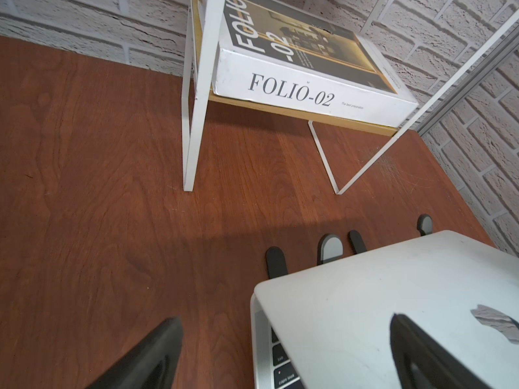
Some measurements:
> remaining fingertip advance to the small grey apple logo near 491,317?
about 4.8 cm
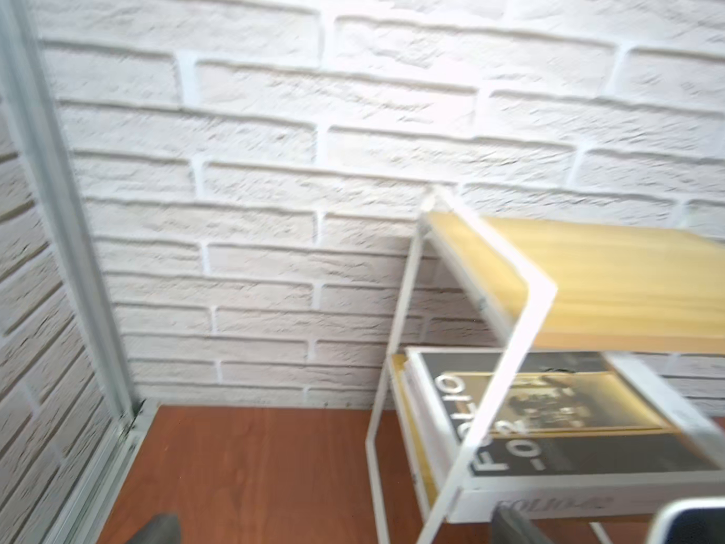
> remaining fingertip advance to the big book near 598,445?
about 15.8 cm
